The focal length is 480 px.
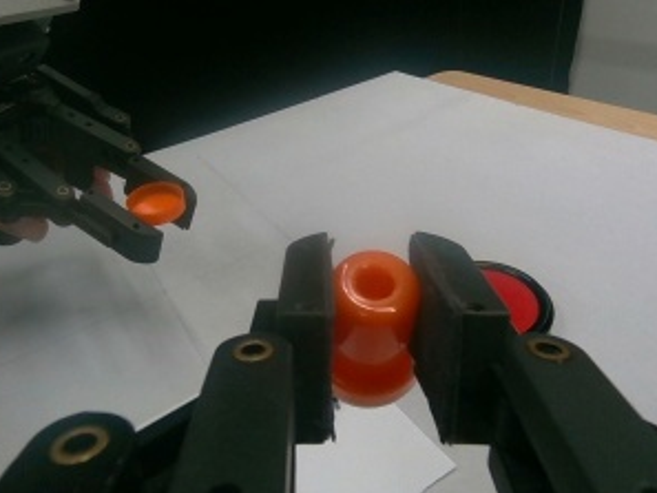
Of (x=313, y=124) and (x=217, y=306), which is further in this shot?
(x=313, y=124)

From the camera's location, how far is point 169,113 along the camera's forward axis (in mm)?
681

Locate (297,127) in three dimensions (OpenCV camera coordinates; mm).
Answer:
(-33, -128, 518)

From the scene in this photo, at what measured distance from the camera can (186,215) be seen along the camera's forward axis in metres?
0.235

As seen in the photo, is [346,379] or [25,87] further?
[25,87]

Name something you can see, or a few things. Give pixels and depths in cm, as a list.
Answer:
- stamp (374, 326): 8.9 cm

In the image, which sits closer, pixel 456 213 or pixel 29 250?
pixel 456 213

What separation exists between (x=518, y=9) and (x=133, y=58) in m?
0.970

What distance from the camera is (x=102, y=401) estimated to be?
0.245 meters

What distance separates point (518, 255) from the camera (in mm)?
297

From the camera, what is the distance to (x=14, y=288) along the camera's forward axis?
0.339m

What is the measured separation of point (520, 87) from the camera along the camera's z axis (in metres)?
0.579

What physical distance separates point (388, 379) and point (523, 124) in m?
0.421

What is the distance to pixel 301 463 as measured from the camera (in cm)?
20.3

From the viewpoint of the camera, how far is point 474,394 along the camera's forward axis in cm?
7.3

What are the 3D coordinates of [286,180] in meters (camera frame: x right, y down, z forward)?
(-0.037, -0.058, 0.421)

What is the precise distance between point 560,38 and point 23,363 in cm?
158.4

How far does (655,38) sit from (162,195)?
1.709 m
